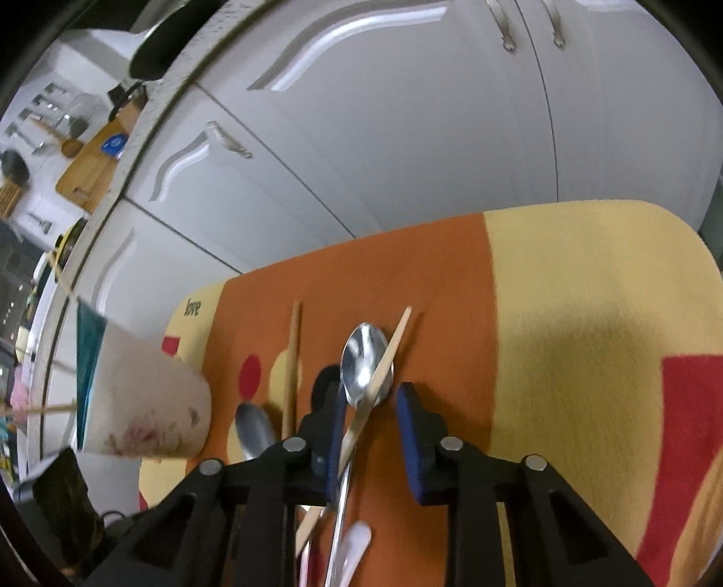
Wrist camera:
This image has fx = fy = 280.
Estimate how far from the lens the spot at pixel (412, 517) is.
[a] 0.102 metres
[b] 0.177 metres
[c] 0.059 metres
a
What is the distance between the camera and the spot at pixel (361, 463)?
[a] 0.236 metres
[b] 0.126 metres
b
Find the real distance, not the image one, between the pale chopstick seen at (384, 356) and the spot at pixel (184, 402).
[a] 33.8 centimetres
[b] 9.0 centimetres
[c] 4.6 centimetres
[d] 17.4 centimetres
d
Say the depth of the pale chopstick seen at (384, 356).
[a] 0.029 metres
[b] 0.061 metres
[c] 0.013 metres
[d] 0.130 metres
d
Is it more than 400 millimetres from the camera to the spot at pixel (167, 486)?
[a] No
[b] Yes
a
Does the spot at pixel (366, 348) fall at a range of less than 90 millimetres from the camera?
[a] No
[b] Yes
a
